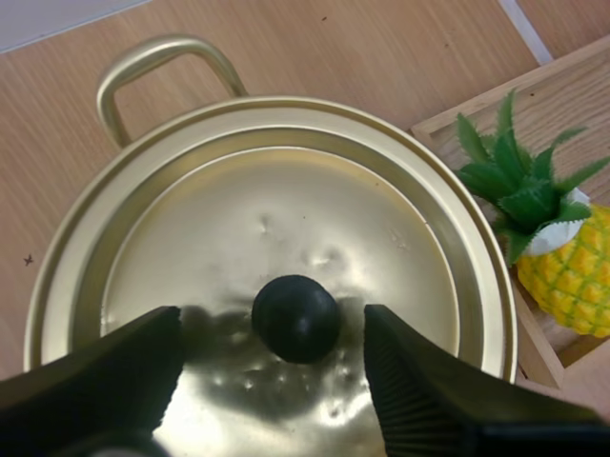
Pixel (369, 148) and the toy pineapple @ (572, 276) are 4.5in apart.
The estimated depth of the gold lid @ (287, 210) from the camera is 5.6in.
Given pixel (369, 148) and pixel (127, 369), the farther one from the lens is pixel (369, 148).
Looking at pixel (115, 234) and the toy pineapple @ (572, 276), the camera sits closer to pixel (115, 234).
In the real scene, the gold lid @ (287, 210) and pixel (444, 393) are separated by 3.6in, point to point.
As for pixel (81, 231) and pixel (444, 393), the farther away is pixel (81, 231).
